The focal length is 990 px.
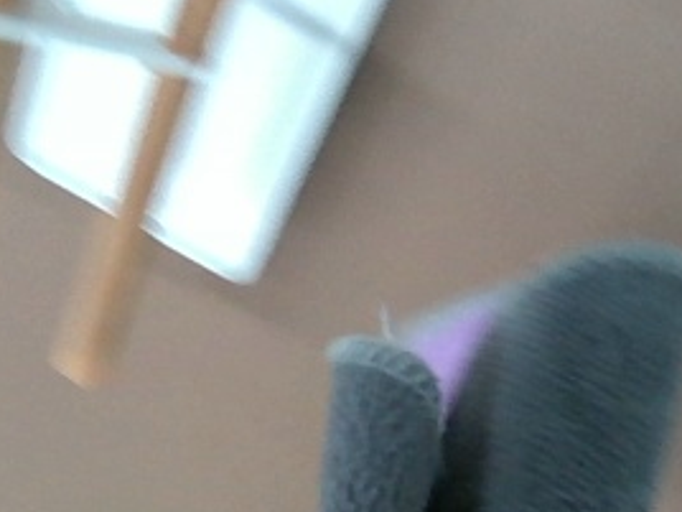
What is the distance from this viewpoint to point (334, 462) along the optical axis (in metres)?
0.138

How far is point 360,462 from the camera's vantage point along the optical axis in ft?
0.445

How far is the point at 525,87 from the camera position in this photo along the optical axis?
343mm

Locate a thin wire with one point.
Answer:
[108, 39]

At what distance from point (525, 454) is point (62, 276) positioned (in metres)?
0.329

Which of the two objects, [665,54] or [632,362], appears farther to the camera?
[665,54]

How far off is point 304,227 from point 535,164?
0.095m

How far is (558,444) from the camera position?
148 millimetres

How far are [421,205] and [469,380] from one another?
0.214 m

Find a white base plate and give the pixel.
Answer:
(253, 8)

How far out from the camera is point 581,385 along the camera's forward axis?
153mm

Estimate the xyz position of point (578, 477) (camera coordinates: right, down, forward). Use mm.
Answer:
(36, 33, 144)

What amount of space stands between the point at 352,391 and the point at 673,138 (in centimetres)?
23.0

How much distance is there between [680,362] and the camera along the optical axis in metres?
0.157

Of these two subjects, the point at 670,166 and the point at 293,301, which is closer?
the point at 670,166

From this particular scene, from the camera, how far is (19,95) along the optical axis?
15.84 inches

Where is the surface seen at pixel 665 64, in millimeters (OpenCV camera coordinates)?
(107, -62, 325)

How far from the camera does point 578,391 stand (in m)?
0.153

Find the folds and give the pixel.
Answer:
(461, 324)

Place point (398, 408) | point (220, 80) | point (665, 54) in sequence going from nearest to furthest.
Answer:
point (398, 408), point (665, 54), point (220, 80)
